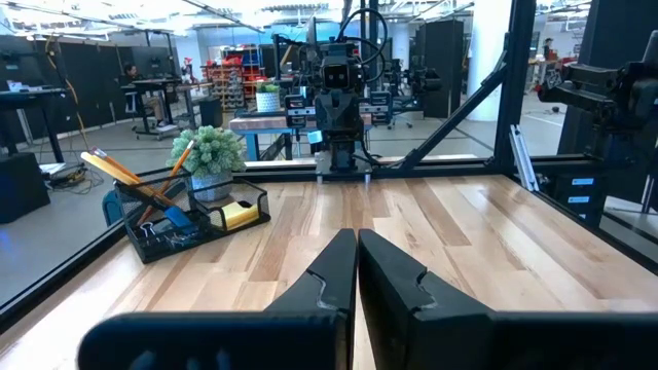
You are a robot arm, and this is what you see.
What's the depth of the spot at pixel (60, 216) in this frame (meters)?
2.81 m
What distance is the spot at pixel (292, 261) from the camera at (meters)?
0.46 m
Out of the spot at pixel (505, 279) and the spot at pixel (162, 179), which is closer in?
The spot at pixel (505, 279)
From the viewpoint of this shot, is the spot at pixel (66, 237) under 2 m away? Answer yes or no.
No
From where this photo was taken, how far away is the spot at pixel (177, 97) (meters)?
4.55 m
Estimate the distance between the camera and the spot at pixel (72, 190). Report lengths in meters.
3.43 m
